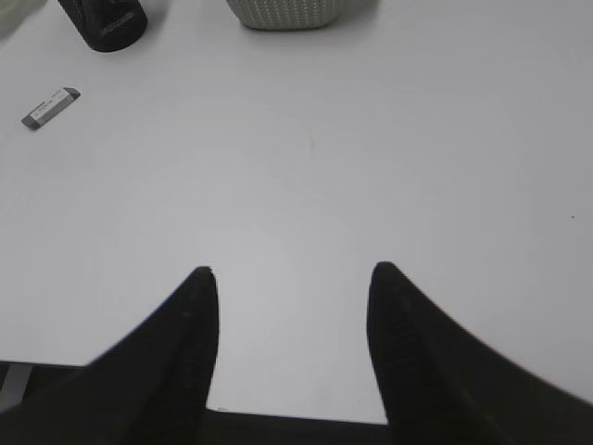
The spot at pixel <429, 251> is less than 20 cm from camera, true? No.
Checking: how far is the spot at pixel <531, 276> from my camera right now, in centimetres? 34.0
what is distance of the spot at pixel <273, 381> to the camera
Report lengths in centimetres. 32.9
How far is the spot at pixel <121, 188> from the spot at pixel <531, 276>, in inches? 14.1
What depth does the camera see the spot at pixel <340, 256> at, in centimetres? 36.8
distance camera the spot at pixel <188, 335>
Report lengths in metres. 0.092
